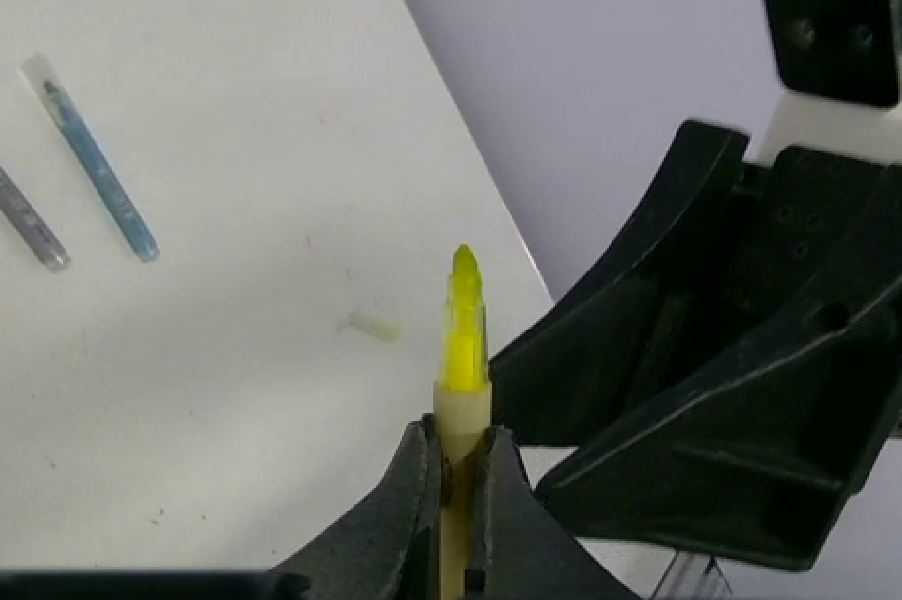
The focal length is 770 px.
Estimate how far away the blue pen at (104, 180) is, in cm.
40.8
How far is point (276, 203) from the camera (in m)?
0.520
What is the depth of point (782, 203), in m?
0.213
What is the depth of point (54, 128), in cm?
40.7
